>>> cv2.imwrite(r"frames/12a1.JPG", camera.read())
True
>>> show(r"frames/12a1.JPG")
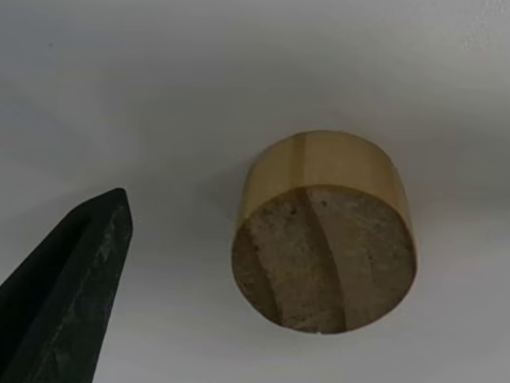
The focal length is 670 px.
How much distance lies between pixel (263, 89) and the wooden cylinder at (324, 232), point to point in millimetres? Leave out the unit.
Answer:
30
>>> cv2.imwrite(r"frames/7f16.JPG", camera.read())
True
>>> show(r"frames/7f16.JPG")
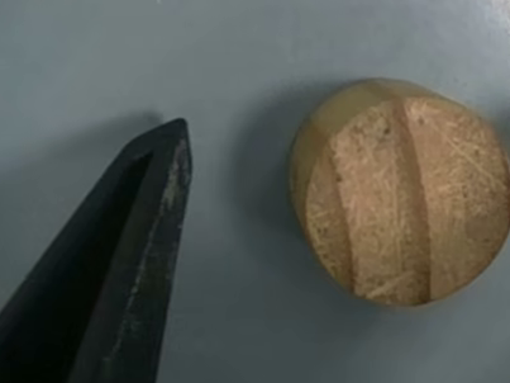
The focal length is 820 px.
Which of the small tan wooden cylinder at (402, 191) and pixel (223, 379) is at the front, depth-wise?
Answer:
small tan wooden cylinder at (402, 191)
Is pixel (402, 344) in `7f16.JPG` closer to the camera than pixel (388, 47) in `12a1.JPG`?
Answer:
No.
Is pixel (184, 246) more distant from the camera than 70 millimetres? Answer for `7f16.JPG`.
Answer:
Yes.
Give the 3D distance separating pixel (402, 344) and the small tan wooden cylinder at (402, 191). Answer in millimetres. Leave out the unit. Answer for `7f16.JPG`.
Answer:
46
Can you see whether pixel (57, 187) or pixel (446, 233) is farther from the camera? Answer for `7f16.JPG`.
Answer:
pixel (57, 187)
